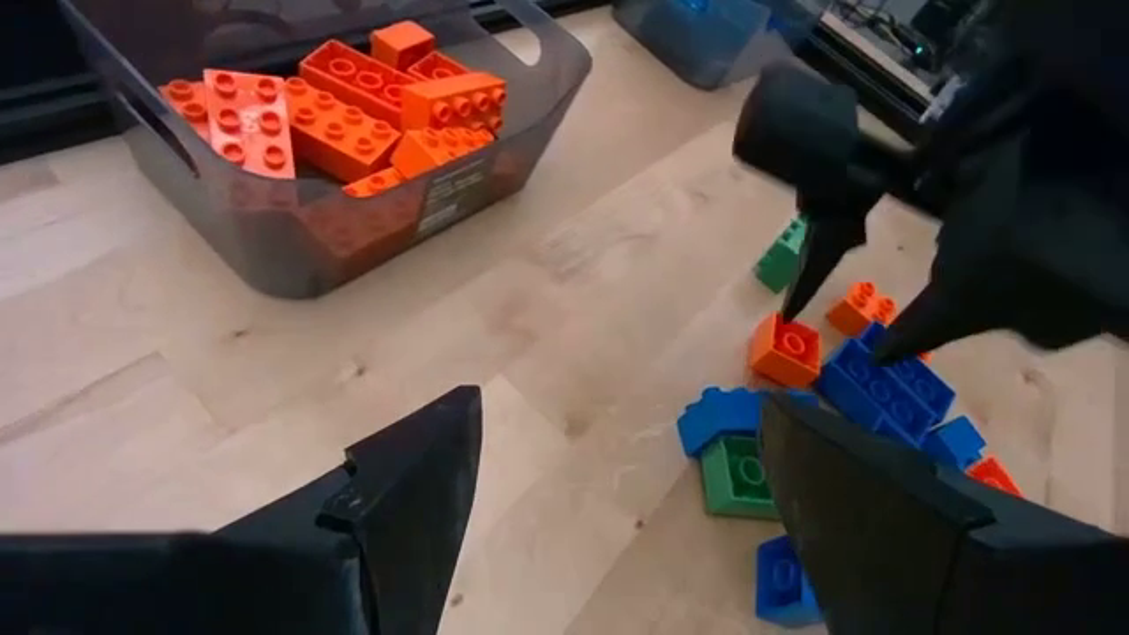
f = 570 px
Query: Is the orange brick at (346, 140) too wide to fit in a gripper that opens to 1.8 cm?
A. No
B. Yes
Result: B
Query: In this image, would the bin at (150, 43) be right or left of the green block at (738, 496)?
A. left
B. right
Result: A
Query: Direction check: does moving the bin at (150, 43) to the orange brick at (346, 140) mean going left or right in the image?
A. left
B. right
Result: B
Query: As seen in the frame, should the green block at (738, 496) be carried up or down to reach the orange brick at (346, 140)?
A. up
B. down
Result: A
Query: Toward the orange brick at (346, 140) in the image: is the bin at (150, 43) moved up or down?
A. up
B. down
Result: B
